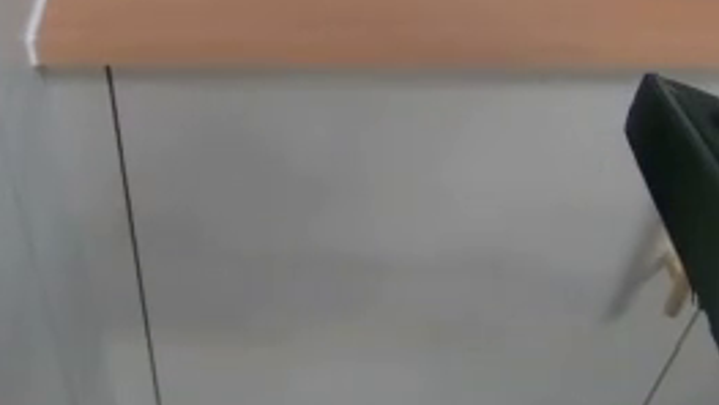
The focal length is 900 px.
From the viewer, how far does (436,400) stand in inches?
28.68

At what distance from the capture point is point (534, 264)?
0.593m

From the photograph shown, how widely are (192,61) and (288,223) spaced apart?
5.78 inches

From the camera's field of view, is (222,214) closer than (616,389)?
Yes

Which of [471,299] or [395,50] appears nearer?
[395,50]

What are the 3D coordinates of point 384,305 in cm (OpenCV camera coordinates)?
(1.4, 6.9, 61.5)

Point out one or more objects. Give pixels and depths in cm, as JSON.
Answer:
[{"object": "white cupboard doors", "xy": [381, 305], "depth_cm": 61.5}]

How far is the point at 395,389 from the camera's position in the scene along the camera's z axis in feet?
2.334

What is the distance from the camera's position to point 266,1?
43.5 cm

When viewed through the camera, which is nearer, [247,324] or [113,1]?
[113,1]

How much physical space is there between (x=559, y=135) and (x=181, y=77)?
0.676 feet

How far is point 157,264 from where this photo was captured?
556mm

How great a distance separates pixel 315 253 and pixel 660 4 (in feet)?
0.789

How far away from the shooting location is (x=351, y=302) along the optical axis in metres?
0.607

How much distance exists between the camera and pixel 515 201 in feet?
1.770

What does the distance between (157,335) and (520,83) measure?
31.8 centimetres

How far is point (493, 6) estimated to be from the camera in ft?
1.479

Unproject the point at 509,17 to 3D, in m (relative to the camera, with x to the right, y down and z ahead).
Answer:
(0.072, -0.091, 0.447)
